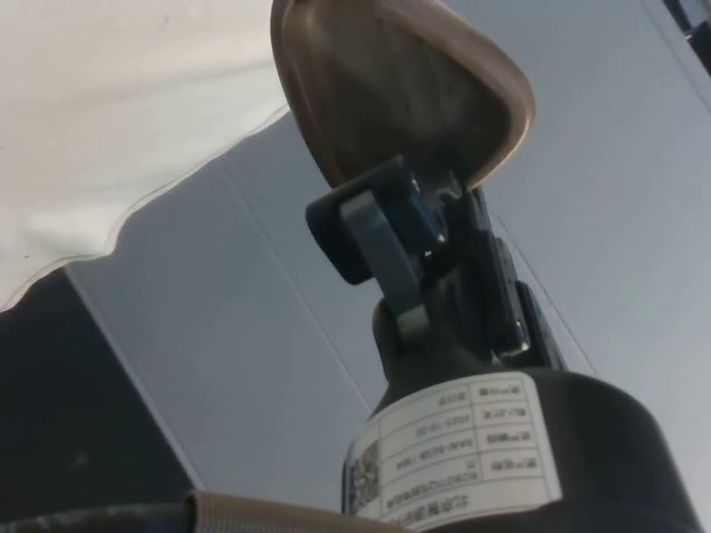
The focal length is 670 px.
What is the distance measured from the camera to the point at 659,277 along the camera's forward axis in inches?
44.43

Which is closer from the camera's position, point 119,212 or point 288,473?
point 119,212

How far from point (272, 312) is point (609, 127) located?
2.107 ft

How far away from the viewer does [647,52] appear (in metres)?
1.051

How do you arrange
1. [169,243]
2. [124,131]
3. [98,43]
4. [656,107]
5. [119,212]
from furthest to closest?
[169,243], [656,107], [119,212], [124,131], [98,43]

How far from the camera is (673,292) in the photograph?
112.9cm

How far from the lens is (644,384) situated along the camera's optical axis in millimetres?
1176

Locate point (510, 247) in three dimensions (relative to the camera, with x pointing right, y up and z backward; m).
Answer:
(0.266, 0.055, -1.176)

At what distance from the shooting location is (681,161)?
107.8 cm

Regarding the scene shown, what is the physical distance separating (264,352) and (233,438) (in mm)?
182

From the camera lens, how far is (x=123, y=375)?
3.949 ft

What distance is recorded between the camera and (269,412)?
1.245 meters

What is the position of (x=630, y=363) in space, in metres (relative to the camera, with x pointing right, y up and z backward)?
(0.470, -0.147, -1.173)

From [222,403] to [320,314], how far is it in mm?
259

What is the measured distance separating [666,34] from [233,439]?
99.8 centimetres

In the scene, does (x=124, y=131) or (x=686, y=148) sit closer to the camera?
(x=124, y=131)

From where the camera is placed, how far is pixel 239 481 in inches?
50.63
